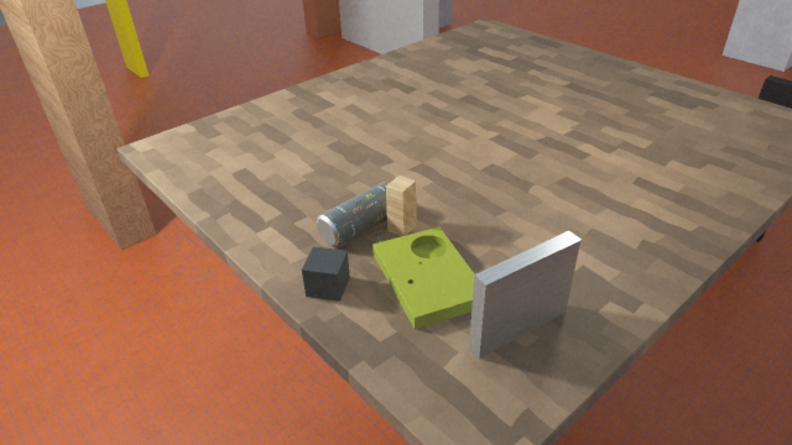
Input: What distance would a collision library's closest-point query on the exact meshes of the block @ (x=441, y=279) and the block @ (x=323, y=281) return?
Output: 5 cm.
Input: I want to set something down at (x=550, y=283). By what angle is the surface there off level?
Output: 90°.
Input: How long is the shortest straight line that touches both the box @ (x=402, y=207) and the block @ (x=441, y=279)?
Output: 2 cm.
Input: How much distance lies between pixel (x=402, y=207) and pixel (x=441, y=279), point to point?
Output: 14 cm.
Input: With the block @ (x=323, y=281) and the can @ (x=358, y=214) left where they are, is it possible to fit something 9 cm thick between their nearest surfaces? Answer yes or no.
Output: No.
